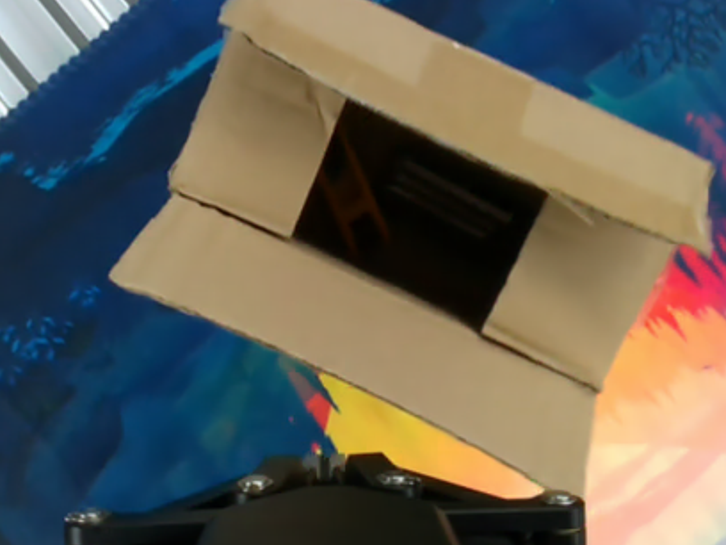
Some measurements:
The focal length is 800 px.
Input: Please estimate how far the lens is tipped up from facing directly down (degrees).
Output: 4°
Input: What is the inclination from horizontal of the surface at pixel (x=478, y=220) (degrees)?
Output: 24°
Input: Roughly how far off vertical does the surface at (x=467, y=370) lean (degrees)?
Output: 36°
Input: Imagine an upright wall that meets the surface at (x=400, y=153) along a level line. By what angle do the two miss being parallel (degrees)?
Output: 83°
